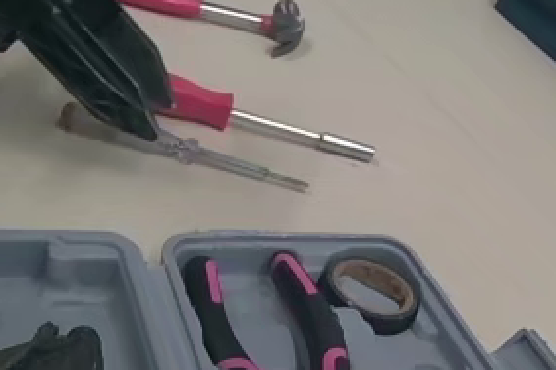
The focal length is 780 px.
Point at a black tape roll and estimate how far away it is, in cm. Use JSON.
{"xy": [384, 286], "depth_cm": 35.5}
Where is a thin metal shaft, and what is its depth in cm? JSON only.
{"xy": [327, 142], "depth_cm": 46.5}
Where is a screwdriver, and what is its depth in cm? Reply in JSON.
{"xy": [205, 107], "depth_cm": 44.1}
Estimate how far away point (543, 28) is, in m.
0.78
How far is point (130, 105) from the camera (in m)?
0.37
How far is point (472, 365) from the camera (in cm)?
33.2
